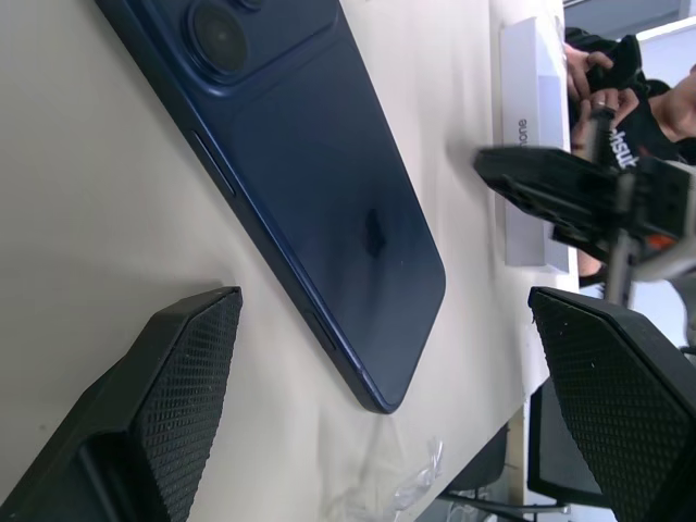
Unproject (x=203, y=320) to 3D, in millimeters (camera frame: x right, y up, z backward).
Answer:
(-26, -10, -77)

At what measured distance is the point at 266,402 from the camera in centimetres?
11.0

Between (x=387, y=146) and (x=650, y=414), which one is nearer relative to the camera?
(x=650, y=414)

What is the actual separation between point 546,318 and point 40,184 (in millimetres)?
102

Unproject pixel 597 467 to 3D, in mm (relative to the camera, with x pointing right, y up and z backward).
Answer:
(44, -36, -74)

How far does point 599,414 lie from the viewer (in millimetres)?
73

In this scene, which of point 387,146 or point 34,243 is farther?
point 387,146

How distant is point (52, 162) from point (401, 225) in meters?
0.106

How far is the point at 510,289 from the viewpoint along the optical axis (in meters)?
0.295

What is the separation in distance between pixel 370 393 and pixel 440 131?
0.441 ft

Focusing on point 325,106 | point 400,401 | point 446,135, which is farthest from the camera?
point 446,135

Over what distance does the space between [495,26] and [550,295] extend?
26.2 centimetres

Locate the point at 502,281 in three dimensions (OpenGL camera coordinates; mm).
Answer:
(102, -11, -282)

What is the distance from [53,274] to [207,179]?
0.037m

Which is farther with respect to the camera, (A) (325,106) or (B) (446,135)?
(B) (446,135)

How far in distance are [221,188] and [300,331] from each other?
0.152ft

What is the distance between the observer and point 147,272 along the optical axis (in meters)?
0.086

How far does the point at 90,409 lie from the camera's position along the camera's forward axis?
0.058m

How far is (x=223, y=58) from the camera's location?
0.088m

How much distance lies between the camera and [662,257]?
0.661 feet

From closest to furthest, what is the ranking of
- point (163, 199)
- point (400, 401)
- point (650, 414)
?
point (650, 414) → point (163, 199) → point (400, 401)

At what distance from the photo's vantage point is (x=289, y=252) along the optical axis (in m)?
0.107

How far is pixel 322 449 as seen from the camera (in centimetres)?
12.8
